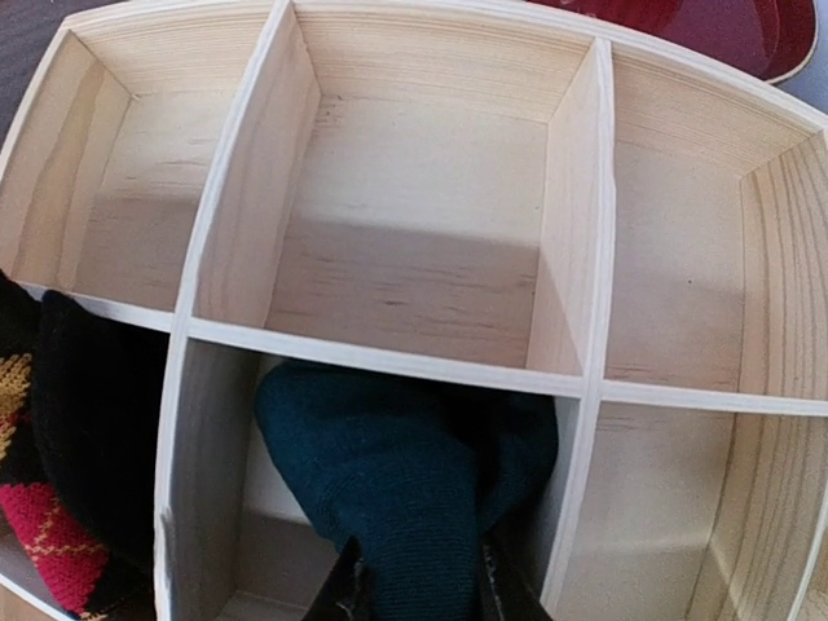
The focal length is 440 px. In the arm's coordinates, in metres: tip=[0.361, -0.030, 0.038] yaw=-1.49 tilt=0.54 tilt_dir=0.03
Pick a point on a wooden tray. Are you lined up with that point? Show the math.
Wooden tray: pixel (519, 197)
Where the gripper would land: (427, 543)
Error right in the image: about 0.032 m
Error up in the image: about 0.094 m
Image right, in the arm's axes = (cos(yaw), sin(yaw)) = (cos(-1.49), sin(-1.49)) = (0.081, -0.997)
Image up, in the arm's axes = (-sin(yaw), cos(yaw)) = (0.997, 0.081)
Move = error right * image right + error up * image up = 0.032 * (0.081, -0.997) + 0.094 * (0.997, 0.081) = (0.096, -0.024) m
Goal = tip + move = (0.361, -0.030) + (0.096, -0.024) = (0.457, -0.054) m
Length of the move = sqrt(0.096^2 + (-0.024)^2) = 0.099 m
Lined up (within 0.02 m)? 0.099 >= 0.02, so no
